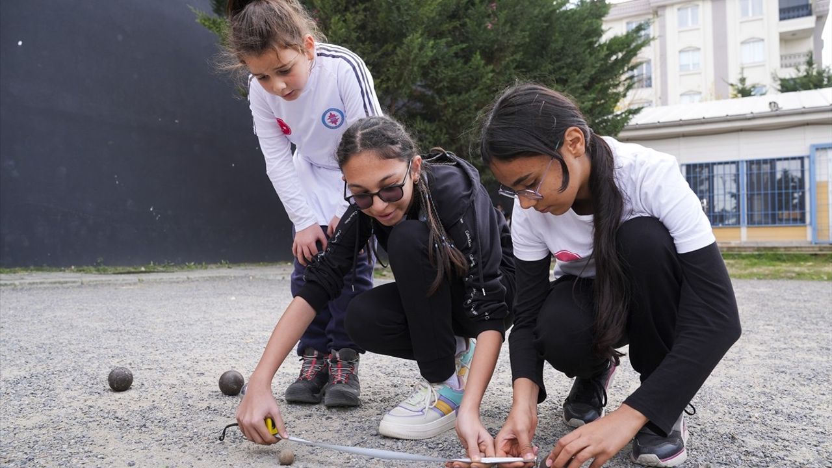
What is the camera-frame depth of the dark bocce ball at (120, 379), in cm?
270.3
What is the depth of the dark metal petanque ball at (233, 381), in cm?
264.6
